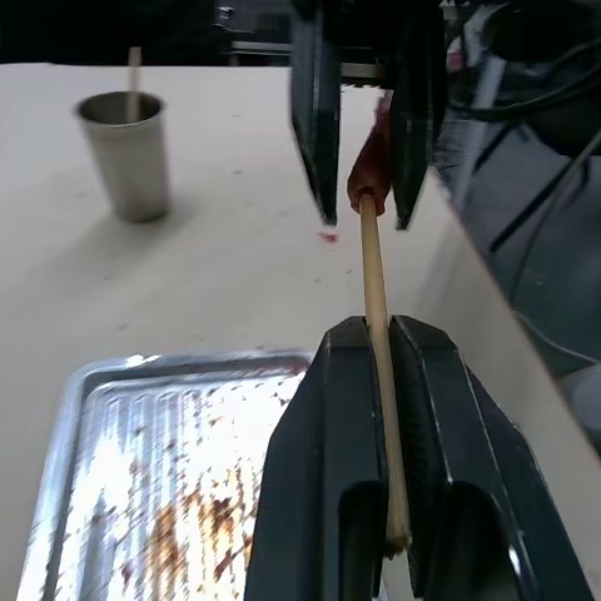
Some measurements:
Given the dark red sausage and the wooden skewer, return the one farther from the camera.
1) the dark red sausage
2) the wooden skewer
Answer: 1
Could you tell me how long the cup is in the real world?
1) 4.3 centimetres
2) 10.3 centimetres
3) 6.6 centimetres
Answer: 2
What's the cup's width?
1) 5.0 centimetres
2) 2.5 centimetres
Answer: 1
